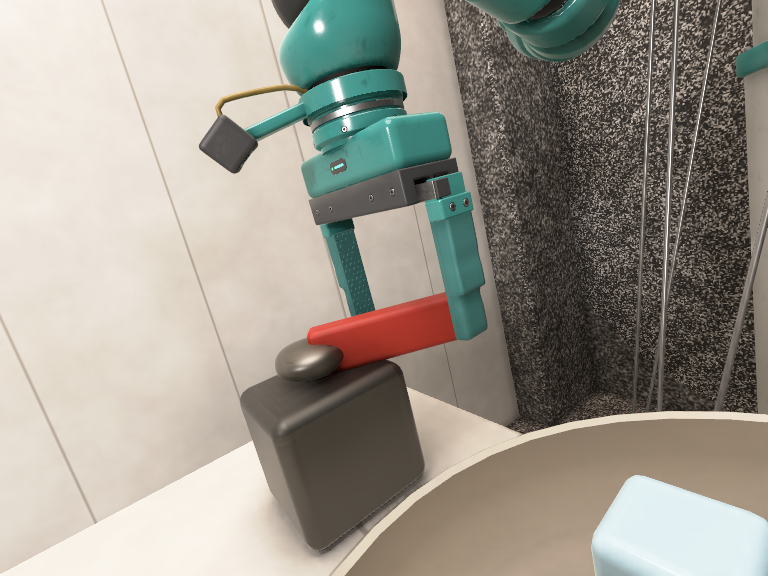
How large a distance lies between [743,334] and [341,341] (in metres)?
1.43

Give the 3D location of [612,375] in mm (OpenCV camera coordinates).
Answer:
(908, 348, 1545)

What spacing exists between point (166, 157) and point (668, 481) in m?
0.96

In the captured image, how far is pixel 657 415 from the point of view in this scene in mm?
194

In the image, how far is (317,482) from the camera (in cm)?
23.9

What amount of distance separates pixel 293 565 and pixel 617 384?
1.64 metres

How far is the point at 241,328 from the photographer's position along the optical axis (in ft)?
3.07

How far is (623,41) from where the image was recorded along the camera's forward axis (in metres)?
1.18

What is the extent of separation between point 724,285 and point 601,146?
571 mm

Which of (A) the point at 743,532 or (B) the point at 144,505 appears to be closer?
(A) the point at 743,532

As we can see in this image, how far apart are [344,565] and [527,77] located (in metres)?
1.48

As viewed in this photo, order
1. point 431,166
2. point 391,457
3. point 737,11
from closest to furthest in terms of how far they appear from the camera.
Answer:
point 431,166 < point 391,457 < point 737,11

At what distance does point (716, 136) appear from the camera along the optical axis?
1.08 m

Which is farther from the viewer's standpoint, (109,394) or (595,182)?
(595,182)

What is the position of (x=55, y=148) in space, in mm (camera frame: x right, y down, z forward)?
(-617, -262, 731)

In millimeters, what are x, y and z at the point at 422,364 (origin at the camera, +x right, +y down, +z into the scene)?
(125, 248, 1262)

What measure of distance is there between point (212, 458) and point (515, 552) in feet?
2.93

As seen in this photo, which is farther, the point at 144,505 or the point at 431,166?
the point at 144,505

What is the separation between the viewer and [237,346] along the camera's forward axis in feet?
3.06

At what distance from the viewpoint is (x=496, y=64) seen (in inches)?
47.24

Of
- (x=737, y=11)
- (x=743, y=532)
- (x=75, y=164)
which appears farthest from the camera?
(x=737, y=11)

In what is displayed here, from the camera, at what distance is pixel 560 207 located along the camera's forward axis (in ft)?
4.67

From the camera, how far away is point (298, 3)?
0.22m
